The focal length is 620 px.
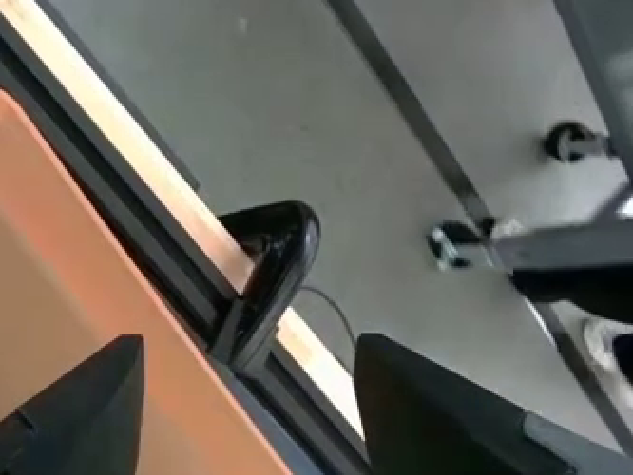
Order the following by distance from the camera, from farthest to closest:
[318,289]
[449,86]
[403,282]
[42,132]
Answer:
[449,86] → [403,282] → [318,289] → [42,132]

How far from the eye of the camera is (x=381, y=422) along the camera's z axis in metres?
0.10

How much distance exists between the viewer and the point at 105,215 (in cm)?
24.0

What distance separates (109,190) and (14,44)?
65 mm

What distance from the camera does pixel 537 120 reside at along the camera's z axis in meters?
1.97

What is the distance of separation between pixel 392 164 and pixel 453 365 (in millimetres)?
528

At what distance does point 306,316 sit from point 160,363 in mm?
1152

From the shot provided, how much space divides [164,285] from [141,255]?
1.6 centimetres

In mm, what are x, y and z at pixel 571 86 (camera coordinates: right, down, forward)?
(772, -465, 2102)

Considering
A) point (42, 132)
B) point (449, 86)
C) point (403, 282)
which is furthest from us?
point (449, 86)

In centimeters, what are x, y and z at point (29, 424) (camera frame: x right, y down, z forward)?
(-3.3, 2.1, 6.5)

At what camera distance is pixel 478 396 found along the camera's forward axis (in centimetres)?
8.4

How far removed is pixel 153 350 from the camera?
0.703 feet

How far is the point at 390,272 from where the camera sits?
1.53 m

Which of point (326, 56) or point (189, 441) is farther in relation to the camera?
point (326, 56)

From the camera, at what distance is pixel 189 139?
1.24m

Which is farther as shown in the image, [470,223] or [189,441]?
[470,223]

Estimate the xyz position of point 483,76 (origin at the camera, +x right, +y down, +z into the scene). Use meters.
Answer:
(0.451, -0.444, 1.845)

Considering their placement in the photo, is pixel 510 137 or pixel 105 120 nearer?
pixel 105 120

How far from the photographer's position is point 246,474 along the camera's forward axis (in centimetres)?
23.2

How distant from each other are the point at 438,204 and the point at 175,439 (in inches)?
57.94

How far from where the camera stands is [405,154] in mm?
1616

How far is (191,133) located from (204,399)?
1.08 metres
